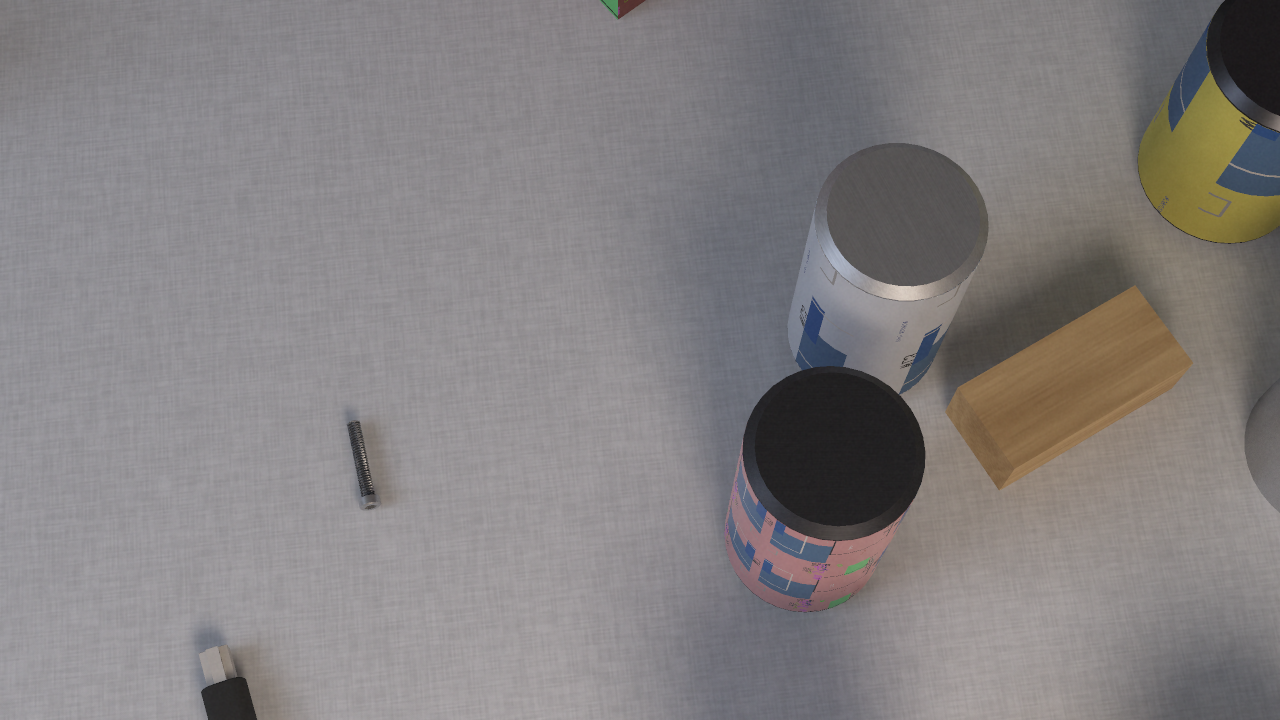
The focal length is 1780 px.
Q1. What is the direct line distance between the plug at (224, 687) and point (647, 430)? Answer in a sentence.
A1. I'd say 0.205 m.

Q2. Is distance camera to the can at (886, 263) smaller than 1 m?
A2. yes

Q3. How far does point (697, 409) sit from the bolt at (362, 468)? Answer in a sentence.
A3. It comes to 0.146 m.

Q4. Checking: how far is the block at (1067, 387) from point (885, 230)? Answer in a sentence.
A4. It comes to 0.130 m.

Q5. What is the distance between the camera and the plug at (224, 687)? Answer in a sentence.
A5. The plug at (224, 687) sits about 0.714 m away.

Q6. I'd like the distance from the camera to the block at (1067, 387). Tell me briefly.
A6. 0.746 m from the camera.

